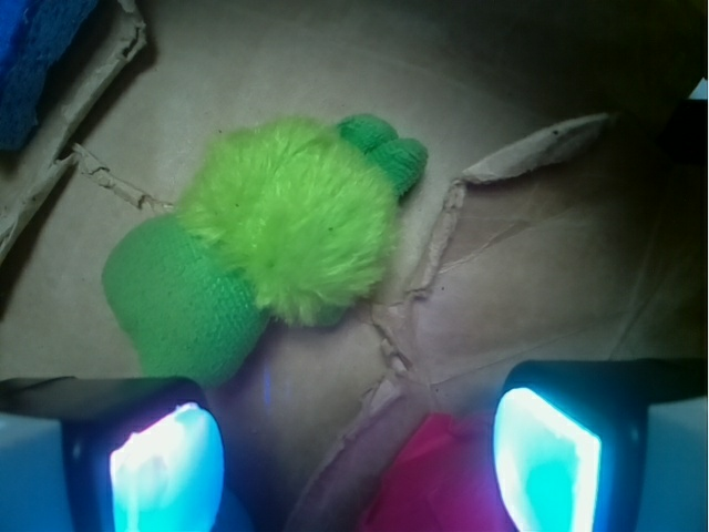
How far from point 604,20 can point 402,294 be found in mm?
86

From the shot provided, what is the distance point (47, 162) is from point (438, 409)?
0.125 metres

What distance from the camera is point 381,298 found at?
0.300 feet

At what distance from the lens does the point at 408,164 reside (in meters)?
0.083

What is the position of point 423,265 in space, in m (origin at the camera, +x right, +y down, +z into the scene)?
(0.020, -0.001, 0.086)

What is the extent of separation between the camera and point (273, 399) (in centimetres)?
9.2

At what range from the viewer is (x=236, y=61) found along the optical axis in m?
0.102

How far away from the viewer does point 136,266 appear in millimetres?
68

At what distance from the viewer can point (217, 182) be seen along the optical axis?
69 mm

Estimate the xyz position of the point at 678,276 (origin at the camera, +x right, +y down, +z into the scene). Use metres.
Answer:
(0.084, 0.001, 0.082)

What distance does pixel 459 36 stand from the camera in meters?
0.095

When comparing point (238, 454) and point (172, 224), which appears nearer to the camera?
point (172, 224)

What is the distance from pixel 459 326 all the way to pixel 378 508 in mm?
47

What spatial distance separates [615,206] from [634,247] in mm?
11

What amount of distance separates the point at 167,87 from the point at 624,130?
4.89 inches

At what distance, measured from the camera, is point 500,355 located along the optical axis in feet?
0.293

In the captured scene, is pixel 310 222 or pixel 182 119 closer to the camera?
pixel 310 222

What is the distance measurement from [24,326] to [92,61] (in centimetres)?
8.0

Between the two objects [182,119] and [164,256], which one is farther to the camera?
[182,119]

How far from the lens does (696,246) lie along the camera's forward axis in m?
0.081

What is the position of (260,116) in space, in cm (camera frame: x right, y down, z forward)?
(-2.1, -4.3, 10.0)
